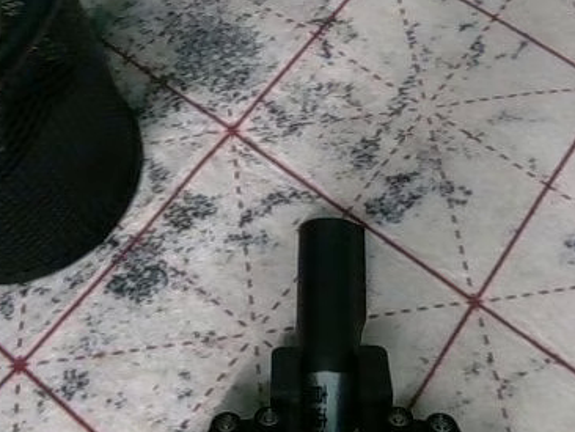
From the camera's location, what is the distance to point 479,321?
0.191 metres

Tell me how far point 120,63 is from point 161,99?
0.073 ft

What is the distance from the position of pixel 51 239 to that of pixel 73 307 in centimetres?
2.4

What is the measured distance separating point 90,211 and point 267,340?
66 mm

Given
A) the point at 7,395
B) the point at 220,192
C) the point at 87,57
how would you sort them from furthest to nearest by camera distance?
the point at 220,192 → the point at 7,395 → the point at 87,57

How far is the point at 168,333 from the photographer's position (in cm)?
19.0

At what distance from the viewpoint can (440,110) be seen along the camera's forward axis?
215 millimetres

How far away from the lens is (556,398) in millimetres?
182

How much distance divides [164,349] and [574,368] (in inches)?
4.83

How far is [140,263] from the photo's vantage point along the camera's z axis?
0.649ft

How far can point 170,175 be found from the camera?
0.208 metres

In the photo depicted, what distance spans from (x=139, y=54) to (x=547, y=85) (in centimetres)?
15.0

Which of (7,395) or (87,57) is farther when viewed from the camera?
(7,395)

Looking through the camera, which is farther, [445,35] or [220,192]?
[445,35]

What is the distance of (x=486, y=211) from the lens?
0.203 meters

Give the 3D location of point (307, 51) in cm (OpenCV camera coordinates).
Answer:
(0.7, -6.1, 22.4)

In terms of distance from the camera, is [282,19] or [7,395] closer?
[7,395]

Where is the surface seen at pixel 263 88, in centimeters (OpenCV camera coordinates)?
(-0.9, -4.6, 21.9)

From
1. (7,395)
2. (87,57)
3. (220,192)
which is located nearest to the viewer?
(87,57)

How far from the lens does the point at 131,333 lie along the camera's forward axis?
7.48 inches

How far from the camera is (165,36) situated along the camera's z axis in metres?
0.227

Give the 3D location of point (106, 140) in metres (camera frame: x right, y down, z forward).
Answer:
(-0.052, -0.022, 0.178)
